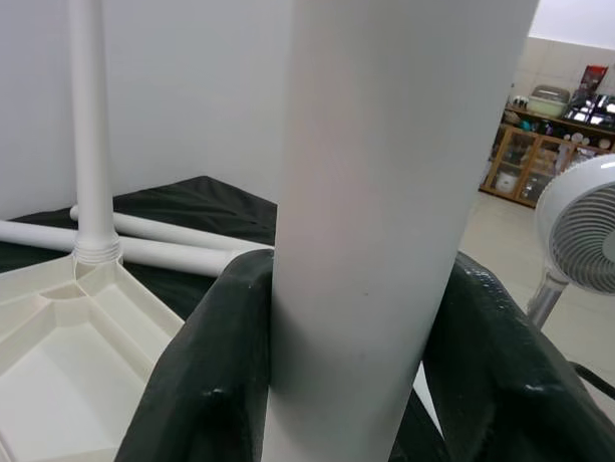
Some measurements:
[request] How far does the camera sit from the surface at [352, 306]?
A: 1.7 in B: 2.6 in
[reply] B
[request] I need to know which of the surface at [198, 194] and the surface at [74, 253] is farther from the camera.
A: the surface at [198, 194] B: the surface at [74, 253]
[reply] A
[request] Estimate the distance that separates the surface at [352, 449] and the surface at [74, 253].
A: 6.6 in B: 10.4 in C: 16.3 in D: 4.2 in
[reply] C
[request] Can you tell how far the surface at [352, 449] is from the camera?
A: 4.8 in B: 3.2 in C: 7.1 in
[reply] B
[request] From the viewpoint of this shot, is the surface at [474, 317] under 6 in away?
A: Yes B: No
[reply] A
